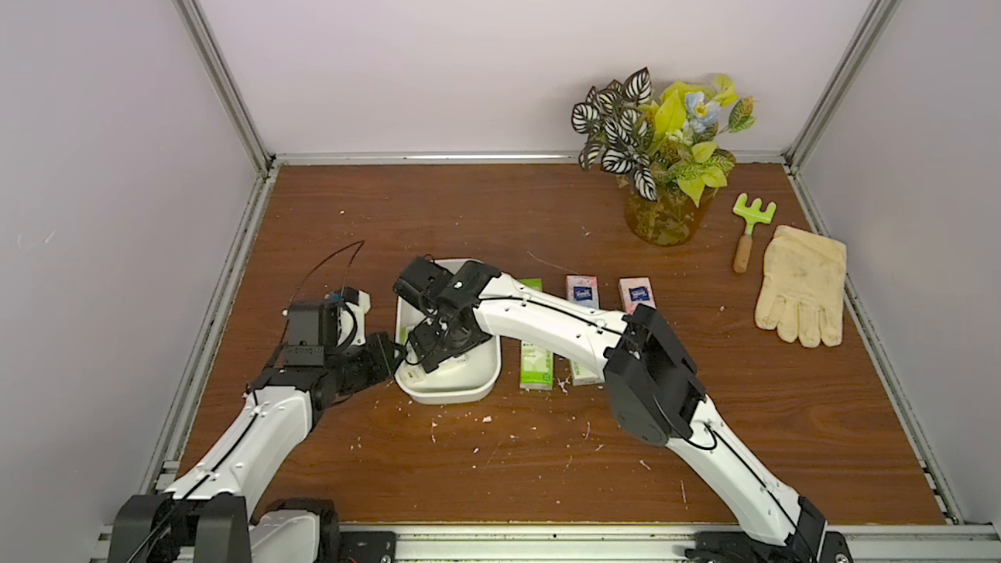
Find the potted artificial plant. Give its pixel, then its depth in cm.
(668, 155), 93.0 cm
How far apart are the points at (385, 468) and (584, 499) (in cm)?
29.5
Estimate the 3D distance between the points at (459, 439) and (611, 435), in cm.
23.3
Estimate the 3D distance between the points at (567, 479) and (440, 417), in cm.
21.3
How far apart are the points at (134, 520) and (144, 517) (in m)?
0.007
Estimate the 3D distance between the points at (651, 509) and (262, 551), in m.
0.522
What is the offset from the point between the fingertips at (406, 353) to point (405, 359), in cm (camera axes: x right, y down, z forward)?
0.2, 0.4, -2.3
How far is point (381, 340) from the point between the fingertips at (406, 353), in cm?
10.6
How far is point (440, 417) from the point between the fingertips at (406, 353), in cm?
11.2
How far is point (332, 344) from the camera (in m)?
0.724
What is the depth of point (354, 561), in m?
0.747
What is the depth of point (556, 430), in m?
0.863
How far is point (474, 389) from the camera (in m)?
0.846
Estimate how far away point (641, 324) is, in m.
0.591
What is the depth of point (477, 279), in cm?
69.8
